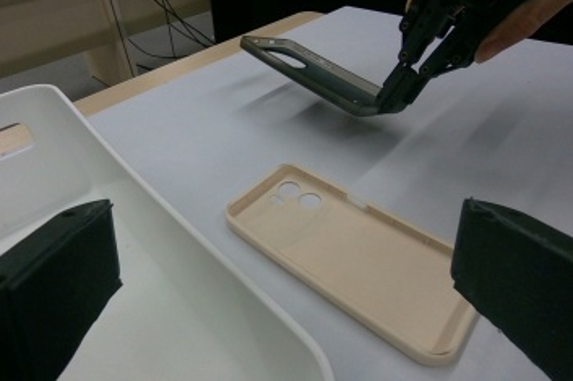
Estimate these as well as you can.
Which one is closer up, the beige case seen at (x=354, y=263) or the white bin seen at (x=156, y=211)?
The white bin is closest.
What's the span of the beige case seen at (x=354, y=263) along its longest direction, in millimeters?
close to 170 millimeters
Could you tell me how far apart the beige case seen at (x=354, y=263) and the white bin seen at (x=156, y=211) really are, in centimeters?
Roughly 13.8 centimeters.
